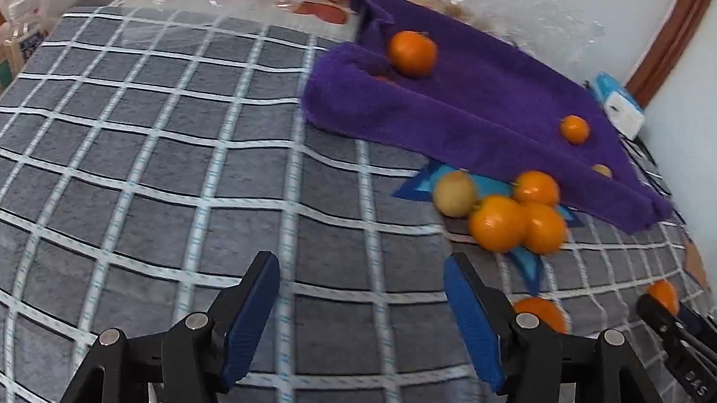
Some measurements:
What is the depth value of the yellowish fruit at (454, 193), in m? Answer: Roughly 0.171 meters
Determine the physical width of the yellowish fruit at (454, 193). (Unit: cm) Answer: Roughly 2.5 centimeters
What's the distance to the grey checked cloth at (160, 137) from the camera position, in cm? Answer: Roughly 15.2 centimeters
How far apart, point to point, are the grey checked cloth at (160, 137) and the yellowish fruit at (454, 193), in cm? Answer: Roughly 16.8 centimeters
